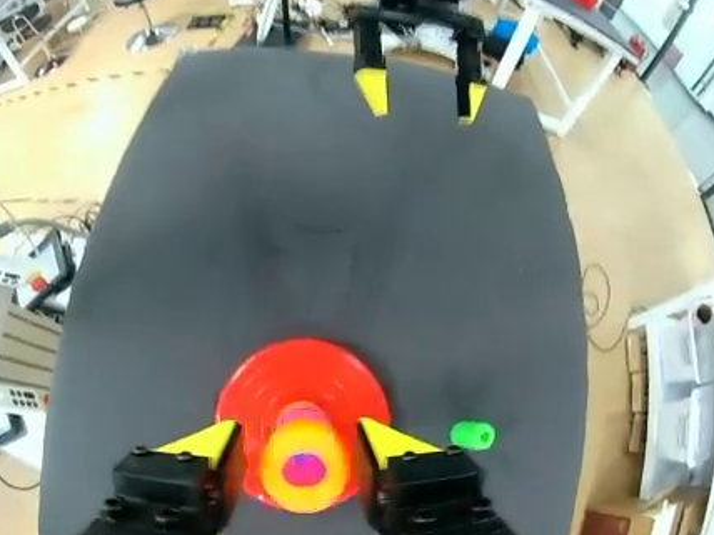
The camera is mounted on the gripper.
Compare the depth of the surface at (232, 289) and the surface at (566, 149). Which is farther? the surface at (566, 149)
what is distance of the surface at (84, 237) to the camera That's 745 mm.
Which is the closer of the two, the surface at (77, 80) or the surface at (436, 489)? The closer one is the surface at (436, 489).
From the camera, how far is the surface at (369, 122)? Close to 480 mm.
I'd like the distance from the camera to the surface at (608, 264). Roughly 1386 mm.
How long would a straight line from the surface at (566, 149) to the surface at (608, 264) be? Approximately 659 mm.
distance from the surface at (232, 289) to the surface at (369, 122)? They're about 302 mm apart.
